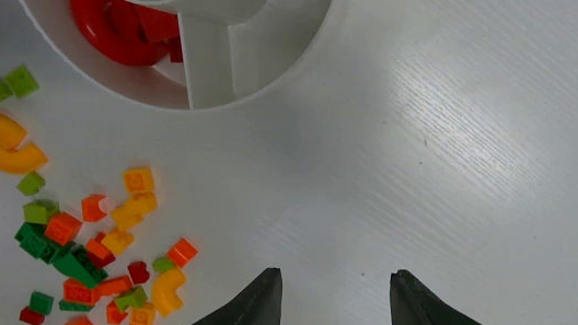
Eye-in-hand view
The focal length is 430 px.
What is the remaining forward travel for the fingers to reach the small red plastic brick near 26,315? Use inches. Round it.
about 3 inches

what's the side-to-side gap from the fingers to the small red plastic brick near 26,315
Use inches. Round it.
left: 10 inches

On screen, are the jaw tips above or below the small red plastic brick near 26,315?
above

